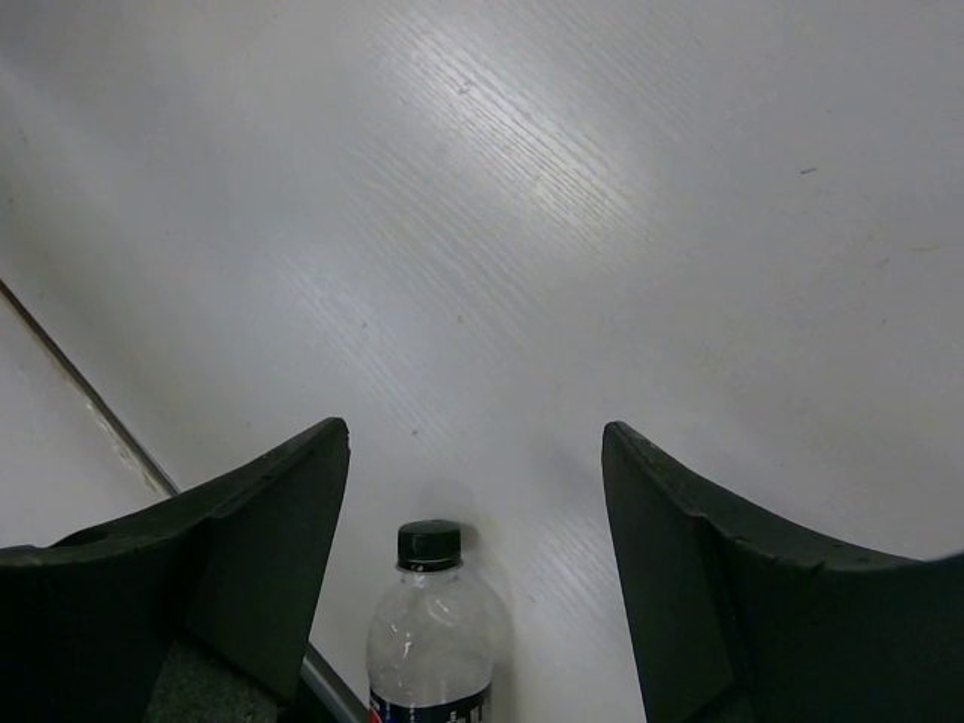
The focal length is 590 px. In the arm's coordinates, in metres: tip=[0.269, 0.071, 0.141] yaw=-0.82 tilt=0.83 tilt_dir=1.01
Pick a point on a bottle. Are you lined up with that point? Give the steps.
Bottle: at (430, 646)
Where the gripper would land, going straight down: (562, 379)
Offset right in the image ≈ -0.051 m
Offset up in the image ≈ -0.115 m
Image right, in the arm's axes = (cos(yaw), sin(yaw)) = (cos(-0.82), sin(-0.82)) = (0.682, -0.731)
Image up, in the arm's axes = (-sin(yaw), cos(yaw)) = (0.731, 0.682)
Move = offset right × image right + offset up × image up = -0.051 × (0.682, -0.731) + (-0.115) × (0.731, 0.682) = (-0.119, -0.041) m
New position = tip + move = (0.269, 0.071) + (-0.119, -0.041) = (0.150, 0.030) m
Distance to move = √((-0.119)² + (-0.041)²) = 0.126 m
Lined up (within 0.02 m)? 0.126 ≥ 0.02, so no
